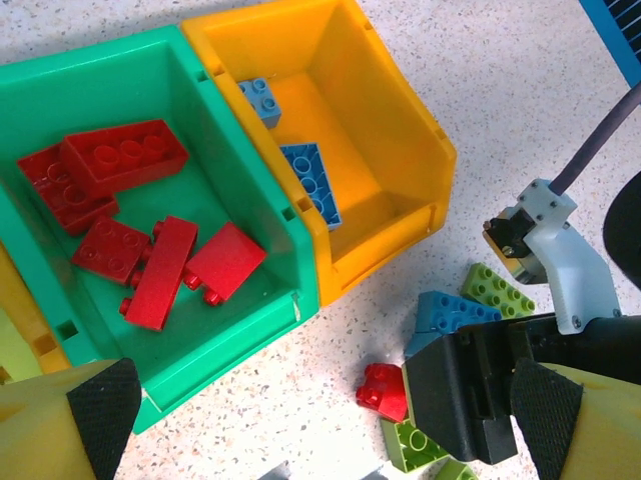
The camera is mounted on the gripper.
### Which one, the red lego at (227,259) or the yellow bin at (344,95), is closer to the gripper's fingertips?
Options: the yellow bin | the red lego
the red lego

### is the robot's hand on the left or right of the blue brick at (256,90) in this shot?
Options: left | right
right

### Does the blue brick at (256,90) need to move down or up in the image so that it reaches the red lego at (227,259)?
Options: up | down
down

